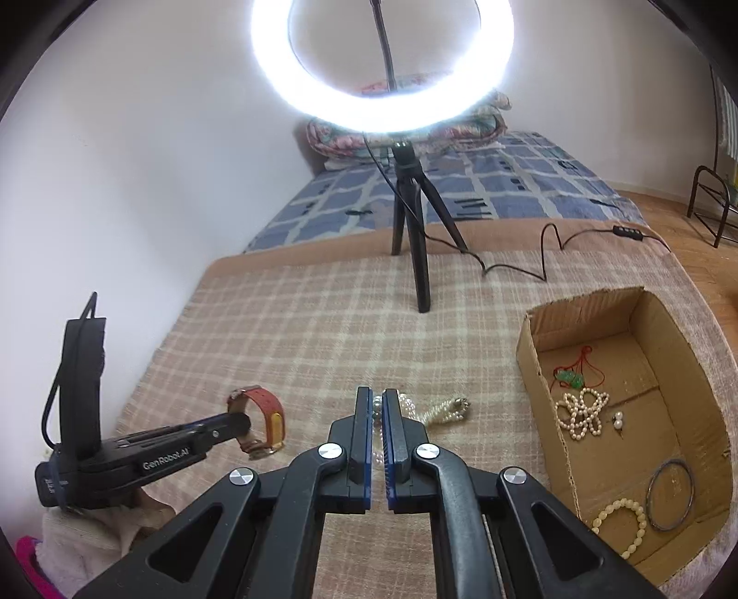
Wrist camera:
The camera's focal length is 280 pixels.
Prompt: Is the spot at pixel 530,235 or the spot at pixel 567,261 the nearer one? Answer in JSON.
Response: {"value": "spot at pixel 567,261"}

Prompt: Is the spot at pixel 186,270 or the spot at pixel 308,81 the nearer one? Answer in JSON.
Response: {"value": "spot at pixel 308,81"}

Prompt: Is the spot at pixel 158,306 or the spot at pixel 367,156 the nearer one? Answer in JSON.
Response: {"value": "spot at pixel 158,306"}

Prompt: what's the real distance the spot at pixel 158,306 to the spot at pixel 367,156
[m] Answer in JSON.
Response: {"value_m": 0.858}

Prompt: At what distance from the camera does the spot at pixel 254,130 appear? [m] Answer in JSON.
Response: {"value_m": 0.674}

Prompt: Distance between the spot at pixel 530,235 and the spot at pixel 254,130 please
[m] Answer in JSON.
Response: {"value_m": 0.811}

